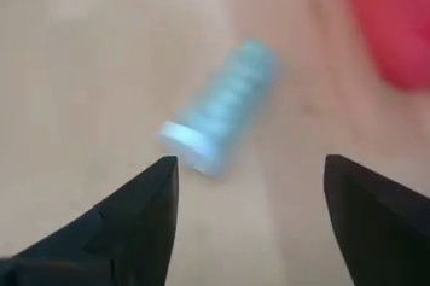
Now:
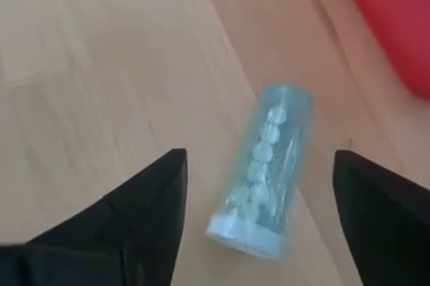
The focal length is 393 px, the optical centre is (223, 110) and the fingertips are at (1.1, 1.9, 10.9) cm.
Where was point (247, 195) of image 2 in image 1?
[201, 122]
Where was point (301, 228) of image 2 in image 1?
[251, 166]
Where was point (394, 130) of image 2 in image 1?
[357, 108]
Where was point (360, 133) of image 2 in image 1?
[322, 104]
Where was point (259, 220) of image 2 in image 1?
[208, 139]
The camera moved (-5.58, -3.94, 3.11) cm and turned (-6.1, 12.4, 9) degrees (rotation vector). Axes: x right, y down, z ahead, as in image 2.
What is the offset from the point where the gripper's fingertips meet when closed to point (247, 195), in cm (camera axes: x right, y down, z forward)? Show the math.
Match in image 1: (201, 122)
Lens distortion: small
Corrected for the turn = (201, 122) rotated by (6.1, -12.4, -9) degrees = (112, 90)
Shift in x = 112 - 247 = -135 px
Pixels from centre = 112 - 223 = -111 px
Depth = (focal length × move right - pixels from centre × move ahead) / shift = (393 × (-5.58) - (-111) × 3.11) / (-135) = (-2192.94 - (-345.21)) / (-135) = -1847.73 / (-135) = 13.7 cm
Right of the camera = (x - centre x) × depth / focal length = (247 - 223) × 13.7 / 393 = 0.8 cm
Down from the camera = (y - centre y) × depth / focal length = (195 - 110) × 13.7 / 393 = 3.0 cm
Offset = (right, down, depth) - fingertips = (0.8, 3.0, 13.7) - (1.1, 1.9, 10.9) = (-0.3, 1.1, 2.8) cm
Would closing now pinch that exact spot? no
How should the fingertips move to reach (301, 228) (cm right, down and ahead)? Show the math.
Match in image 1: (251, 166)
Lens distortion: small
Corrected for the turn = (251, 166) rotated by (6.1, -12.4, -9) degrees = (171, 126)
Shift in x = 171 - 301 = -130 px
Pixels from centre = 171 - 223 = -52 px
Depth = (focal length × move right - pixels from centre × move ahead) / shift = (393 × (-5.58) - (-52) × 3.11) / (-130) = (-2192.94 - (-161.72)) / (-130) = -2031.22 / (-130) = 15.6 cm
Right of the camera = (x - centre x) × depth / focal length = (301 - 223) × 15.6 / 393 = 3.1 cm
Down from the camera = (y - centre y) × depth / focal length = (228 - 110) × 15.6 / 393 = 4.7 cm
Offset = (right, down, depth) - fingertips = (3.1, 4.7, 15.6) - (1.1, 1.9, 10.9) = (2.0, 2.8, 4.7) cm
Would closing now pinch that exact spot? no
